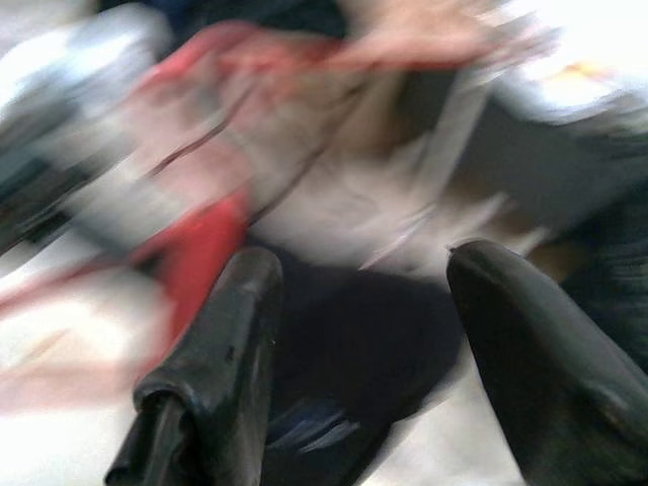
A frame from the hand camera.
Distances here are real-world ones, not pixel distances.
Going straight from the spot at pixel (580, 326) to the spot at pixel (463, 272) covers 0.028 metres.
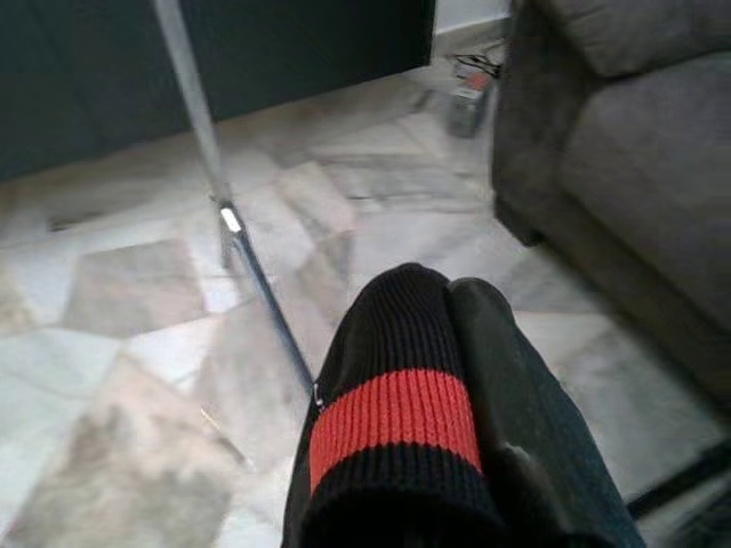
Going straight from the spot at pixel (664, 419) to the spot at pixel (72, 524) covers 0.988 metres.
